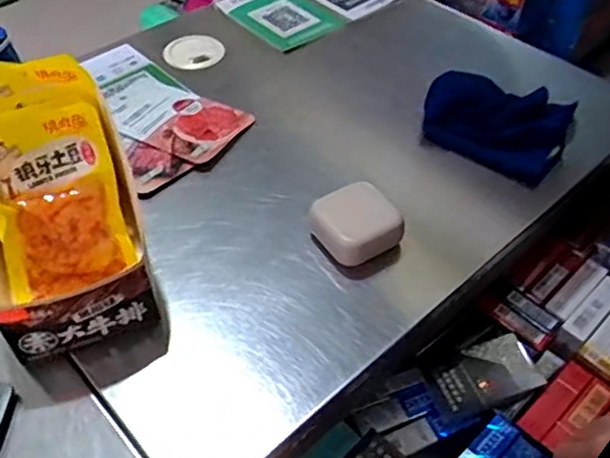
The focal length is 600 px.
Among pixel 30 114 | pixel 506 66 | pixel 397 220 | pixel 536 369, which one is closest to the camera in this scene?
pixel 30 114

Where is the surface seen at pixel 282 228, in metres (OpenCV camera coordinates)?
(-0.019, 0.000, 0.510)

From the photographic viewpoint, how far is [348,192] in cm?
49.9

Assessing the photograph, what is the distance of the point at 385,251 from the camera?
48.0 cm

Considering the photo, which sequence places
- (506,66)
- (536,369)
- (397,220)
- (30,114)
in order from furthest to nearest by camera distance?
(506,66)
(536,369)
(397,220)
(30,114)

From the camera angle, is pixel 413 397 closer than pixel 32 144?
No

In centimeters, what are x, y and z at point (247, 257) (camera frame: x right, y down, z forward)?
(-4.7, 2.3, 49.0)

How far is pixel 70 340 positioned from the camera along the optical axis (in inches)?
16.38

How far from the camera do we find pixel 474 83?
1.972 feet

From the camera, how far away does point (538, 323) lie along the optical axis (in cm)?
57.4

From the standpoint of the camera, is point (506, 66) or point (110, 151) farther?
point (506, 66)

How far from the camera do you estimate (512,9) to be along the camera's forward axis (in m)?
2.04

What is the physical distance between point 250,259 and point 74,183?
14.5cm

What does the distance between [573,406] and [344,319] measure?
0.759 feet

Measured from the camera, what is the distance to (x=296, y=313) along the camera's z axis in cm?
45.3

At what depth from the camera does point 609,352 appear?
542 mm

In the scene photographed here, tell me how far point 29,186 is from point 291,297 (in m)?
0.20

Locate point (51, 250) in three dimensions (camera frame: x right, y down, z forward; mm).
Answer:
(-184, 16, 439)

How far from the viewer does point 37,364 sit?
0.42m

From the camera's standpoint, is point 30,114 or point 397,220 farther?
point 397,220

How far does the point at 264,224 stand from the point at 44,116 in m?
0.19

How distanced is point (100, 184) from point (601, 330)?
1.526ft

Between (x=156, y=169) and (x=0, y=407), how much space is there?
0.794 ft
